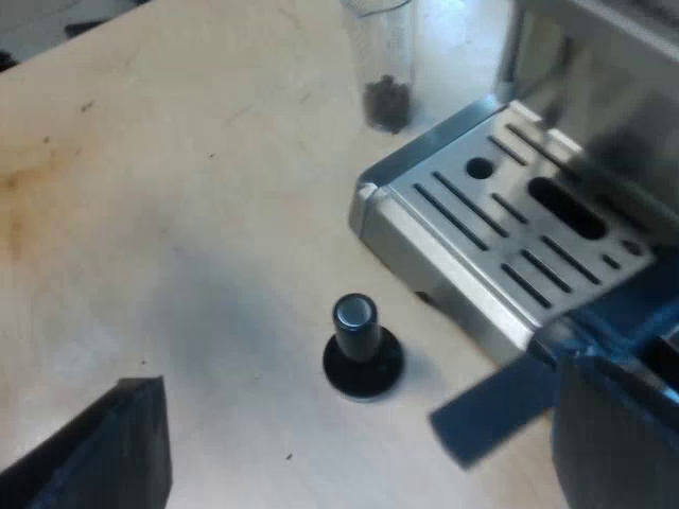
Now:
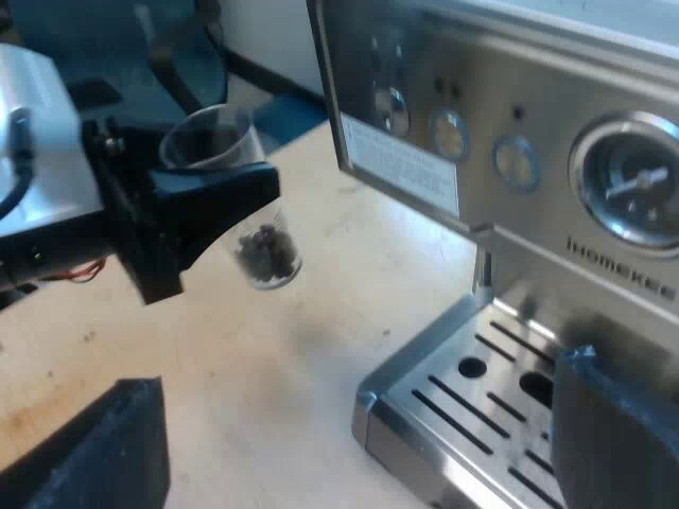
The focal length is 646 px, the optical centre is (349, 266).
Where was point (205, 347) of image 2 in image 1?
[205, 129]
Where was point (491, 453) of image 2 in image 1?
[487, 250]
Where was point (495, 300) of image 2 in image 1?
[516, 103]
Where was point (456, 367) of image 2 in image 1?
[463, 166]
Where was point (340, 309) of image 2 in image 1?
[349, 104]
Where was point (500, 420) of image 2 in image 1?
[501, 220]
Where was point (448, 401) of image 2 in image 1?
[450, 198]
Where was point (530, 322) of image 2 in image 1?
[553, 131]
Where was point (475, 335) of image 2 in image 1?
[488, 137]
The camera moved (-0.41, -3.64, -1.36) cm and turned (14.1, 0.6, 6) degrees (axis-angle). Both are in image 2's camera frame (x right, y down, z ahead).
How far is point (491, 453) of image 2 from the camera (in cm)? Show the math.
In image 1: (487, 250)
Lens distortion: small
With the camera's turn undone = (487, 250) rotated by (-14.1, -0.6, -6) degrees = (489, 396)
Disparity in y = 396 - 453 = -57 px
Pixels from centre = 396 - 266 = 130 px
Depth = (focal length * move down - pixels from centre * move ahead) / disparity = (646 * (-3.64) - 130 * (-1.36)) / (-57) = (-2351.44 - (-176.8)) / (-57) = -2174.64 / (-57) = 38.2 cm
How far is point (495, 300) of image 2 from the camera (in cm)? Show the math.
In image 1: (516, 103)
Lens distortion: small
With the camera's turn undone = (516, 103) rotated by (-14.1, -0.6, -6) degrees = (494, 250)
Disparity in y = 250 - 300 = -50 px
Pixels from centre = 250 - 266 = -16 px
Depth = (focal length * move down - pixels from centre * move ahead) / disparity = (646 * (-3.64) - (-16) * (-1.36)) / (-50) = (-2351.44 - 21.76) / (-50) = -2373.2 / (-50) = 47.5 cm
